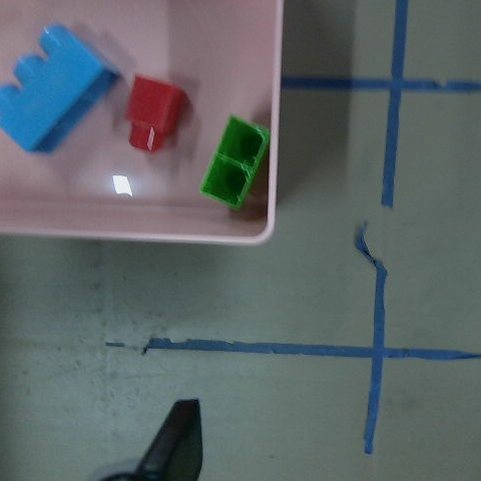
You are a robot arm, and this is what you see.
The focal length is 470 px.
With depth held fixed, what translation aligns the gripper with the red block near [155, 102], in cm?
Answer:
left: 12.7 cm, up: 14.1 cm
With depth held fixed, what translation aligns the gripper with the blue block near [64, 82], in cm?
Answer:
left: 19.7 cm, up: 15.6 cm
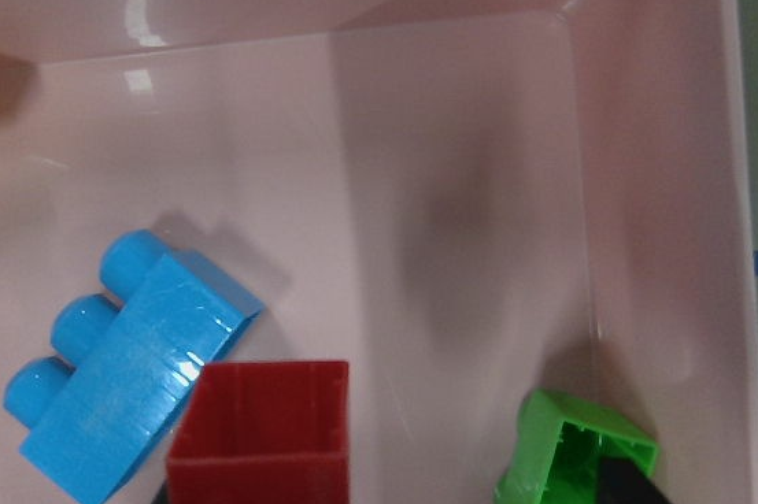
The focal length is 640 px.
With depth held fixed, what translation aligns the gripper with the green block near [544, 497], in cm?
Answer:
right: 5.0 cm, down: 2.9 cm
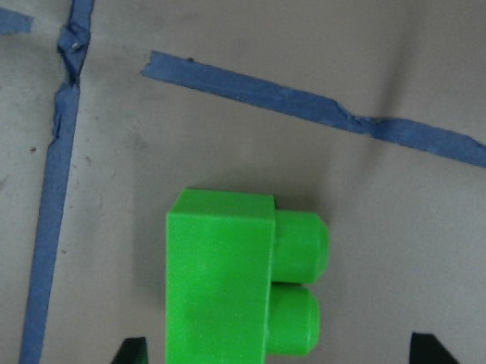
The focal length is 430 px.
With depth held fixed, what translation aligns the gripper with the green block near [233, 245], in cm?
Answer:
left: 1.5 cm, up: 3.9 cm
